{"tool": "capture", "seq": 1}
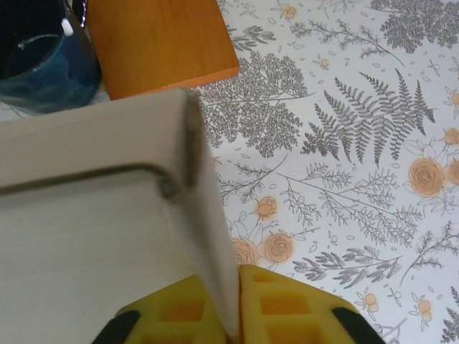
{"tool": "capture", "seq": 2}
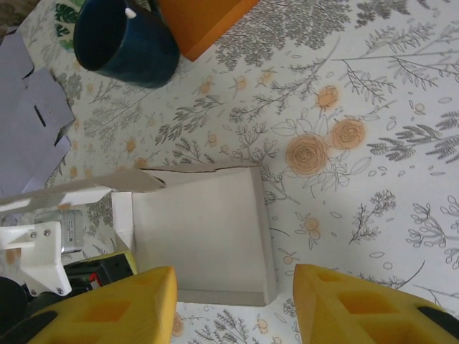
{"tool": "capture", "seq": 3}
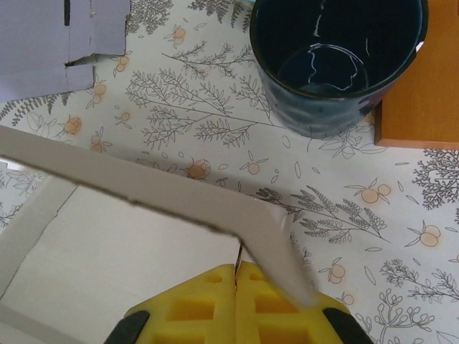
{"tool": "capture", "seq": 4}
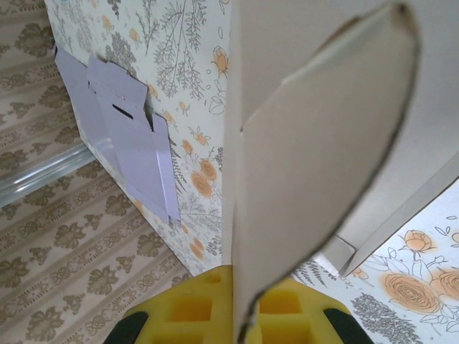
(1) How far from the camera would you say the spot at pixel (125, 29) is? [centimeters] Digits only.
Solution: 30.9
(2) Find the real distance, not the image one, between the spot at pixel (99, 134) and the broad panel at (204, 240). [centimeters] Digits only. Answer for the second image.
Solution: 23.7
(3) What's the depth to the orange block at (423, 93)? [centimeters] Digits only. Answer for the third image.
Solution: 19.3
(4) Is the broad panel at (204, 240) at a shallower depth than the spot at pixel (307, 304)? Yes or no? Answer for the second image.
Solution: No.
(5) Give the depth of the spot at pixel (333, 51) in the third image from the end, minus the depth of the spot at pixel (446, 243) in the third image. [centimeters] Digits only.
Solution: 6.3
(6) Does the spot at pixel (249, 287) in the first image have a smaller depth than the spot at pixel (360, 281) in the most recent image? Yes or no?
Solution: Yes.
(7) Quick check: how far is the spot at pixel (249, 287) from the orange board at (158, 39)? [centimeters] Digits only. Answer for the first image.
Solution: 24.4
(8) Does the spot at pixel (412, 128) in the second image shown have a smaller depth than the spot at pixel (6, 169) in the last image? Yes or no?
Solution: Yes.
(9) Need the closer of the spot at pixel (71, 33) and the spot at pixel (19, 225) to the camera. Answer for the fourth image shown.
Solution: spot at pixel (71, 33)
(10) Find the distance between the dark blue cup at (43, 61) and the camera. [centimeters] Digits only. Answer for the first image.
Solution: 17.1
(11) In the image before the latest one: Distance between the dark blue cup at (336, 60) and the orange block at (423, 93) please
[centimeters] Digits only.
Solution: 6.6
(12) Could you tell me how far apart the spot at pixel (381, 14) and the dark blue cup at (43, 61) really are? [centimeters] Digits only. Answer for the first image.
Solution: 33.4
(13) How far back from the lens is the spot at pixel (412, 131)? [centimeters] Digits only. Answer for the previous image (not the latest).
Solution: 19.1
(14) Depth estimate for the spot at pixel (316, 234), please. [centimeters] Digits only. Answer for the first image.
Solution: 26.8
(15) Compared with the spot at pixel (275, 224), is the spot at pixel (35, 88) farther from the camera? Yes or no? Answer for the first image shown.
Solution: No.
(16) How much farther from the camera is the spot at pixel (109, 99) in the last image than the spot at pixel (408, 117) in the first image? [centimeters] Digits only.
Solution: 11.4
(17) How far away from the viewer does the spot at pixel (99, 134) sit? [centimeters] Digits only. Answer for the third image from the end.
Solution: 42.0
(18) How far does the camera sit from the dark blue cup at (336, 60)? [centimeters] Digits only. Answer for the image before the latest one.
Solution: 21.9
